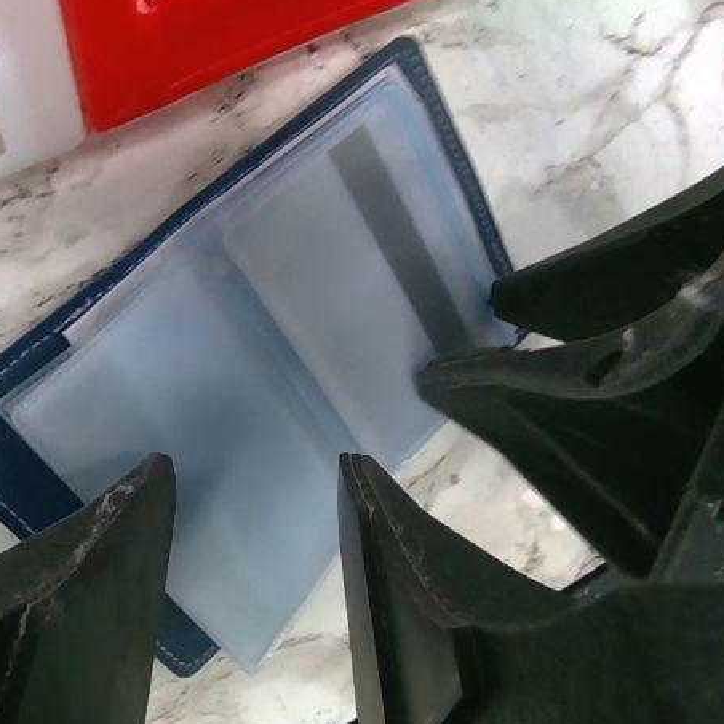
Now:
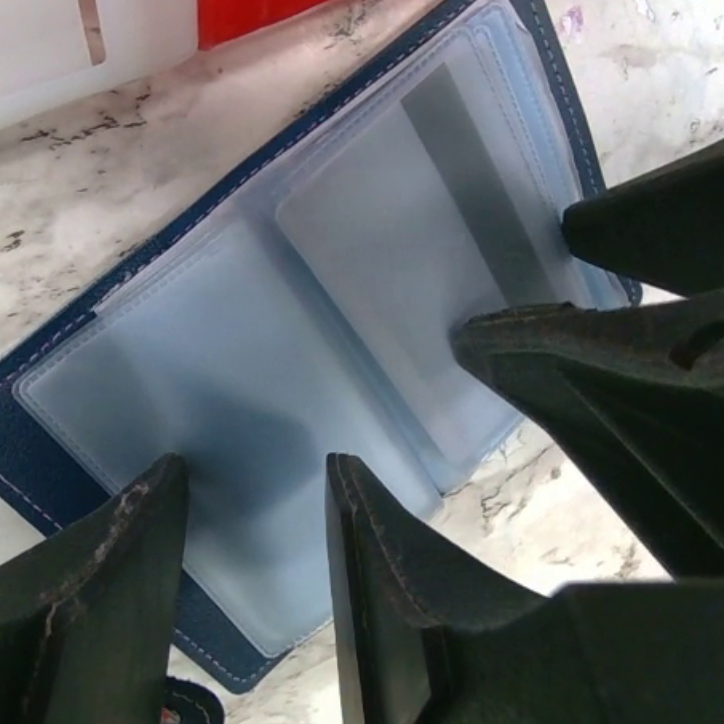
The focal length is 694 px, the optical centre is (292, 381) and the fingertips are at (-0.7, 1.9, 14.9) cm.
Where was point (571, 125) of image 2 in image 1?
[463, 176]
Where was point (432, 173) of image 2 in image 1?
[356, 213]
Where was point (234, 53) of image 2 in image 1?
[130, 130]
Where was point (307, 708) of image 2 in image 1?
[238, 707]
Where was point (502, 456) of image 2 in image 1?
[406, 465]
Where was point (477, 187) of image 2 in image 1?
[393, 228]
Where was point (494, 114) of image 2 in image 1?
[405, 166]
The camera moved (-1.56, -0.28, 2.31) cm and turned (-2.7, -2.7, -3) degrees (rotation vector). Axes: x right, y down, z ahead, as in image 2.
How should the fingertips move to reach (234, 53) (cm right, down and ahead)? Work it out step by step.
Same point in image 1: (130, 130)
Lens distortion: small
Corrected for the turn = (130, 130) rotated by (2.7, 2.7, 3) degrees = (176, 88)
Disparity in x = 176 - 234 = -58 px
Pixels from centre = 176 - 292 = -116 px
Depth = (focal length * move right - pixels from centre * move ahead) / disparity = (694 * (-1.56) - (-116) * 2.31) / (-58) = (-1082.64 - (-267.96)) / (-58) = -814.68 / (-58) = 14.0 cm
Right of the camera = (x - centre x) * depth / focal length = (234 - 292) * 14.0 / 694 = -1.2 cm
Down from the camera = (y - centre y) * depth / focal length = (53 - 381) * 14.0 / 694 = -6.6 cm
Offset = (right, down, depth) - fingertips = (-1.2, -6.6, 14.0) - (-0.7, 1.9, 14.9) = (-0.5, -8.5, -0.9) cm
Is that point where the fingertips would close? no
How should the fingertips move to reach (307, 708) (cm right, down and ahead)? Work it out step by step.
Same point in image 1: (238, 707)
Lens distortion: small
Corrected for the turn = (238, 707) rotated by (2.7, 2.7, 3) degrees = (256, 665)
Disparity in x = 256 - 307 = -51 px
Pixels from centre = 256 - 292 = -36 px
Depth = (focal length * move right - pixels from centre * move ahead) / disparity = (694 * (-1.56) - (-36) * 2.31) / (-51) = (-1082.64 - (-83.16)) / (-51) = -999.48 / (-51) = 19.6 cm
Right of the camera = (x - centre x) * depth / focal length = (307 - 292) * 19.6 / 694 = 0.4 cm
Down from the camera = (y - centre y) * depth / focal length = (708 - 381) * 19.6 / 694 = 9.2 cm
Offset = (right, down, depth) - fingertips = (0.4, 9.2, 19.6) - (-0.7, 1.9, 14.9) = (1.1, 7.3, 4.7) cm
Is that point where the fingertips would close? no
